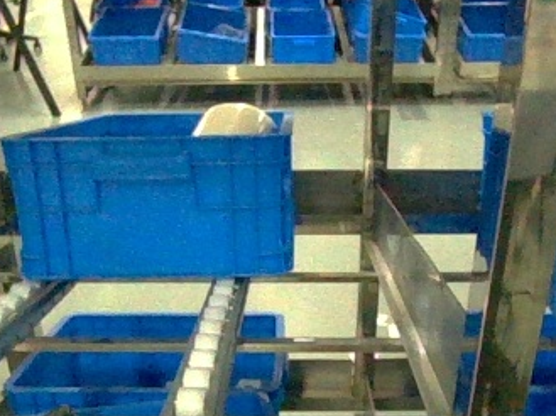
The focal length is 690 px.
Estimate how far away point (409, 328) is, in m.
0.75
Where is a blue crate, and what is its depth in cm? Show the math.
Pixel: (122, 193)
Edge pixels: (16, 197), (292, 193)
Span in pixels = √((292 − 16)² + (197 − 193)²) = 276 px
Real span ≈ 30.4 cm
Depth = focal length × real span / span in pixels = 690 × 30.4 / 276 = 76.0 cm
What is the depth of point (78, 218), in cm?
75.9
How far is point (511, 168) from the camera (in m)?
0.37
